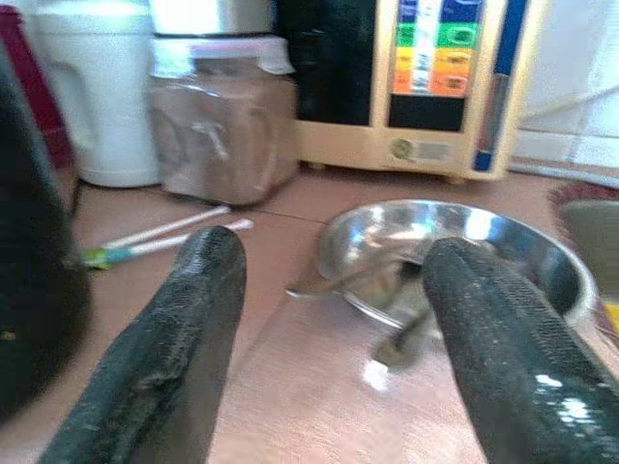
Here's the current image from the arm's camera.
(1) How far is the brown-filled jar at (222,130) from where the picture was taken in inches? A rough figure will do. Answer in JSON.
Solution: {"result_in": 13}
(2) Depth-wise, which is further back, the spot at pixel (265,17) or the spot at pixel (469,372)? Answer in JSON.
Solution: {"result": "spot at pixel (265,17)"}
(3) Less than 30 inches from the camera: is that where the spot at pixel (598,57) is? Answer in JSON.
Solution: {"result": true}
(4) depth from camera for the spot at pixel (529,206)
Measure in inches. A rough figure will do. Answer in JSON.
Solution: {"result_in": 15}
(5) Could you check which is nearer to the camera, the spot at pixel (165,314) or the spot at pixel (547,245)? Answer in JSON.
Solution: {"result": "spot at pixel (165,314)"}
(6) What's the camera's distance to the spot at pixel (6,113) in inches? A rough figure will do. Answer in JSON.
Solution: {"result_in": 7}
